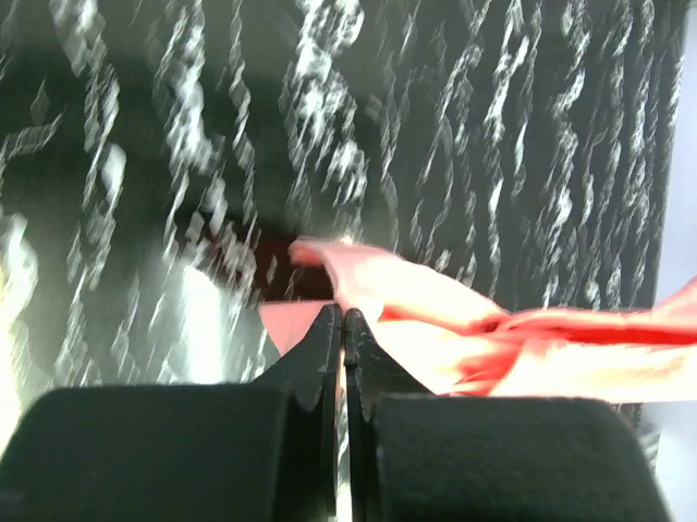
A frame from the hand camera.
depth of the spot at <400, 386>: 8 centimetres
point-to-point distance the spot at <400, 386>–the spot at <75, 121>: 29 centimetres
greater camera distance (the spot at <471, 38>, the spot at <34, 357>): the spot at <471, 38>
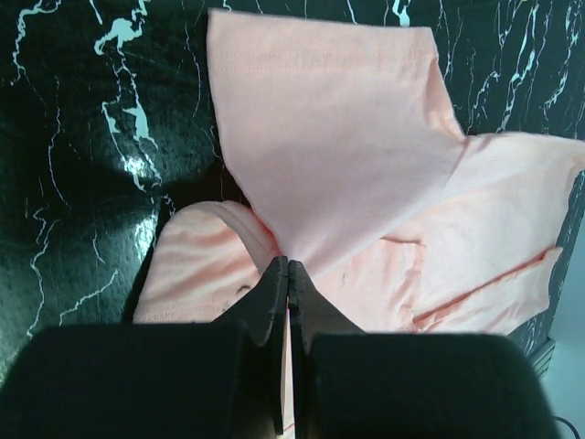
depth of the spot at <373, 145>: 26 centimetres
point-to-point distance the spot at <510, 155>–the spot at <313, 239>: 29 centimetres
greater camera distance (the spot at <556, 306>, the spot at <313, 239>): the spot at <556, 306>
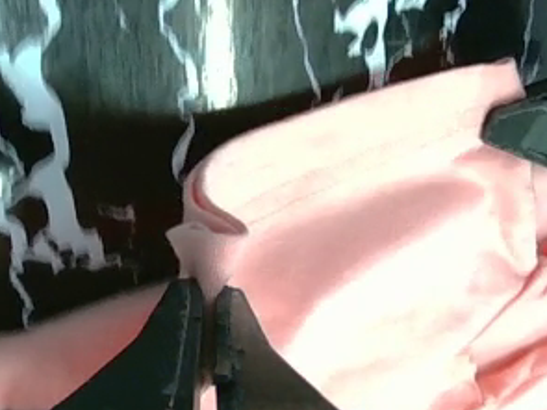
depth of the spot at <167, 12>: 17 centimetres
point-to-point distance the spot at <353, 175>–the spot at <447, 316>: 8 centimetres
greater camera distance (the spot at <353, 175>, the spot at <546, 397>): the spot at <546, 397>
